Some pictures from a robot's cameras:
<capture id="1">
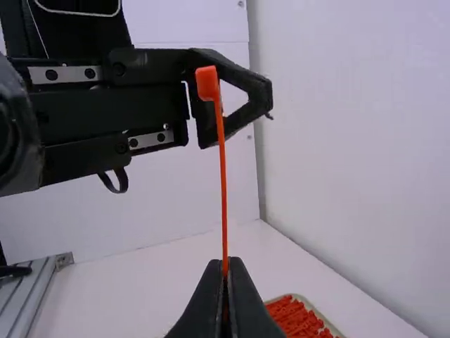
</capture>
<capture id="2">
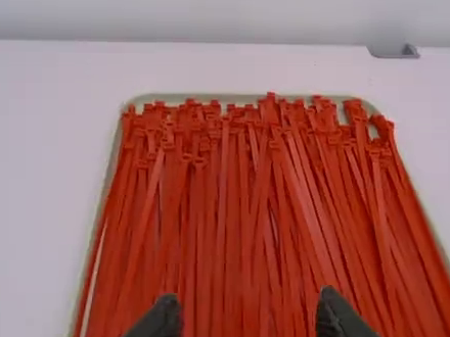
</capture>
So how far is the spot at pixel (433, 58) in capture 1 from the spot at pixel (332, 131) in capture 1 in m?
0.250 m.
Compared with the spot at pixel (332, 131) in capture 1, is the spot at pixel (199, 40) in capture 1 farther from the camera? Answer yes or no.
Yes.
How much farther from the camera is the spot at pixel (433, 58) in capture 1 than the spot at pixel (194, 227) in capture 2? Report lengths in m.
0.127 m.
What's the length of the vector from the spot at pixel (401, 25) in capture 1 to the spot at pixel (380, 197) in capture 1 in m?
0.312 m.
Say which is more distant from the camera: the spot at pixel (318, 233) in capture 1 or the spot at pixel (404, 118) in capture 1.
The spot at pixel (318, 233) in capture 1.
